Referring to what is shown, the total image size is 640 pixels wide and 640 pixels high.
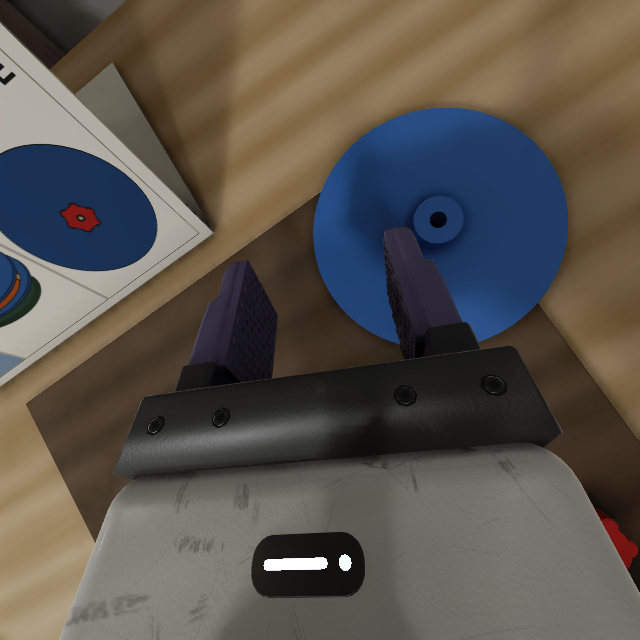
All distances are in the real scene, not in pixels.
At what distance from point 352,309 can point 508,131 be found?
166 millimetres

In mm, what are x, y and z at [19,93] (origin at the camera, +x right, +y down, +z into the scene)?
(-154, -116, 145)

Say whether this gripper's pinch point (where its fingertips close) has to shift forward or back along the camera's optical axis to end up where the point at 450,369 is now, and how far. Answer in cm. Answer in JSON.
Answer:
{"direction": "back", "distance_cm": 6.8}

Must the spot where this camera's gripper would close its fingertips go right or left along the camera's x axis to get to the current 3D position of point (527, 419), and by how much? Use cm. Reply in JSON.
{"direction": "right", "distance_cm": 3.7}

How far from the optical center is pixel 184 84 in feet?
0.83

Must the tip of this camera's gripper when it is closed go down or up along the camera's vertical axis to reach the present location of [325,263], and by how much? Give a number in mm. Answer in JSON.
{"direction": "up", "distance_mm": 24}

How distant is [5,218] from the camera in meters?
0.18

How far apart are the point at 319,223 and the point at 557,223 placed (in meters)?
0.17

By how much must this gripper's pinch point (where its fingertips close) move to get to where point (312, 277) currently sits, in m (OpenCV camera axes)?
(-0.007, -0.014, 0.093)

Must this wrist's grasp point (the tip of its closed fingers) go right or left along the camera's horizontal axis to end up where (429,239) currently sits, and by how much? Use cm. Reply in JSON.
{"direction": "right", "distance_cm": 7.2}

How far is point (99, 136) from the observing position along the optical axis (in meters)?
0.17

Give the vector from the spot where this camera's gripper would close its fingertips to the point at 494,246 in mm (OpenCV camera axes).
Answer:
(121, -33, 70)

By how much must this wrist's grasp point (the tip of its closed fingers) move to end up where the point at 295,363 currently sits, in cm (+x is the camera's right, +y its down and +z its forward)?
(-2.1, 5.3, 9.4)

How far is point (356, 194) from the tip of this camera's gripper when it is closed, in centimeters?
11.7

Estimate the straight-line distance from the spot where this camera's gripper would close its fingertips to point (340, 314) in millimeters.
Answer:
92

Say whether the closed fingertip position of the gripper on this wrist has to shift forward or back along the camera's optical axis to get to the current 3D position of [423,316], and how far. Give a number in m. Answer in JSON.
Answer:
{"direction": "back", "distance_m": 0.049}

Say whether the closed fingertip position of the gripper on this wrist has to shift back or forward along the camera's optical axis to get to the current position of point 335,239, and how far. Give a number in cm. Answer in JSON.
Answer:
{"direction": "forward", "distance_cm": 8.7}

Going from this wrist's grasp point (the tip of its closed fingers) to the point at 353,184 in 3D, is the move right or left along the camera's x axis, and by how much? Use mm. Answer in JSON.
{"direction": "right", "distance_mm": 24}

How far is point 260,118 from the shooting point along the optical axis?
24.1cm

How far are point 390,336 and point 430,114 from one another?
0.542ft
